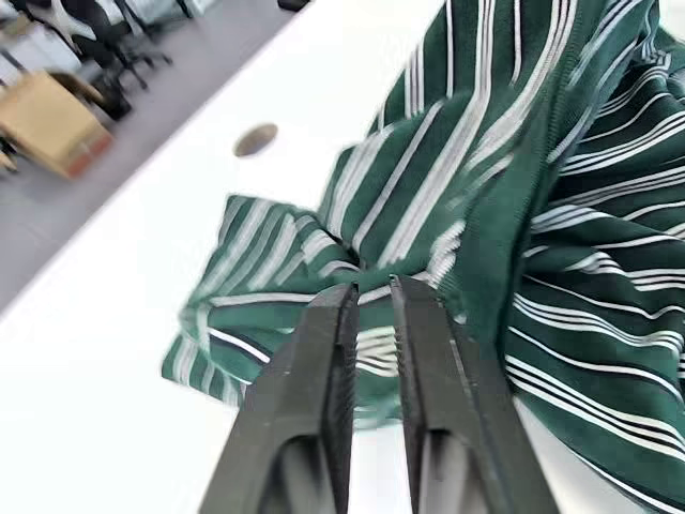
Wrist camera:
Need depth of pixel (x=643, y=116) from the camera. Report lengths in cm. Its depth is about 18.2 centimetres.
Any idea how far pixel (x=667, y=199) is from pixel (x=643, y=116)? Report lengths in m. The distance is about 0.054 metres.
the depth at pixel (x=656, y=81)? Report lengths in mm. It's roughly 184 millimetres from the lens.
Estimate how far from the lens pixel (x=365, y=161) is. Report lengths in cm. Its depth is about 20.7 centimetres.
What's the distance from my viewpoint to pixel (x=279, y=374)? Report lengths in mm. 63 millimetres from the camera.
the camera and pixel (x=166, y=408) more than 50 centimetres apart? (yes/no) No
